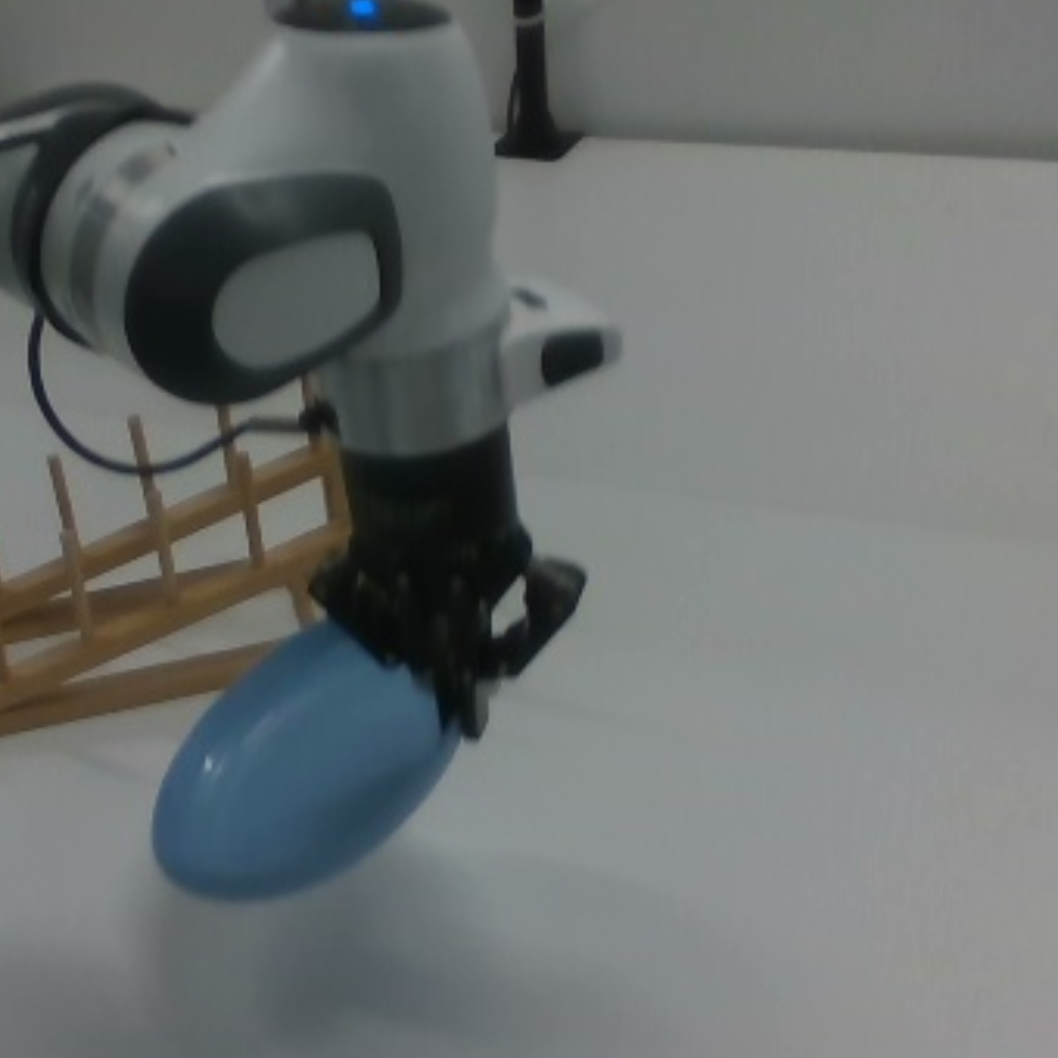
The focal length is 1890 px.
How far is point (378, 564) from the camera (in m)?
0.85
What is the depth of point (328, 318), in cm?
69.4
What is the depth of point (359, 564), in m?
0.85
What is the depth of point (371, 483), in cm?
79.6
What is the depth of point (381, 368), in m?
0.75
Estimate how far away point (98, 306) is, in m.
0.69
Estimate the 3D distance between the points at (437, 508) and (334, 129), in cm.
17.8
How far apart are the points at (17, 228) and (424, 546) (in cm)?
21.6
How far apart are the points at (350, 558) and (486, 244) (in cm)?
17.3
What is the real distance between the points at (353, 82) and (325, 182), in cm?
3.8
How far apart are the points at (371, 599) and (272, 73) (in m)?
0.28
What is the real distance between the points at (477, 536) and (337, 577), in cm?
9.0
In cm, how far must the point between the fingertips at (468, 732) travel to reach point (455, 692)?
2.8
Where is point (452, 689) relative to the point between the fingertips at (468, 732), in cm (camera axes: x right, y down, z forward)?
-1.0, -2.3, -2.3
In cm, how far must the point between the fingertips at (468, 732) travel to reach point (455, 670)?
4.9
